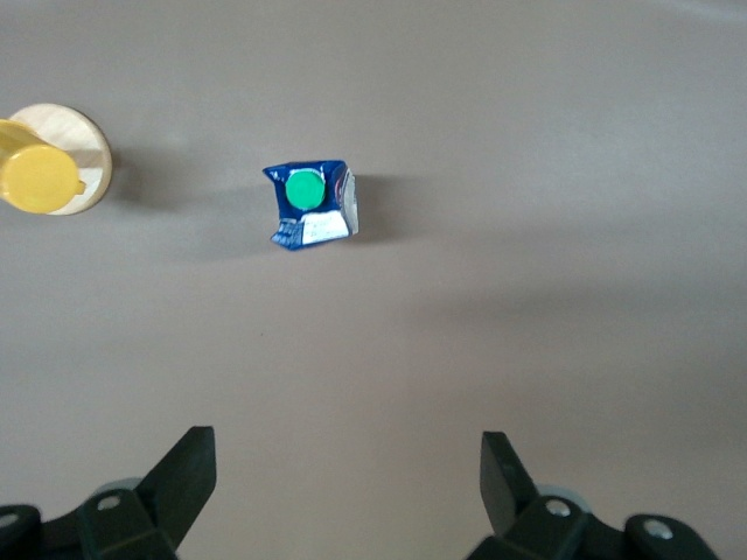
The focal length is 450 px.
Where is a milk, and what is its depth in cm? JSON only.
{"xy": [309, 204], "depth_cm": 37.1}
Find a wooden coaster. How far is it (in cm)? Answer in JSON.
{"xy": [85, 145], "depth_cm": 54.0}
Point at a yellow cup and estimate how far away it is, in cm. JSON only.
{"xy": [37, 177], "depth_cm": 41.5}
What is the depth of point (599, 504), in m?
0.646
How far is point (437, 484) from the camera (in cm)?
63.5
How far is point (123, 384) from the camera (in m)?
0.602
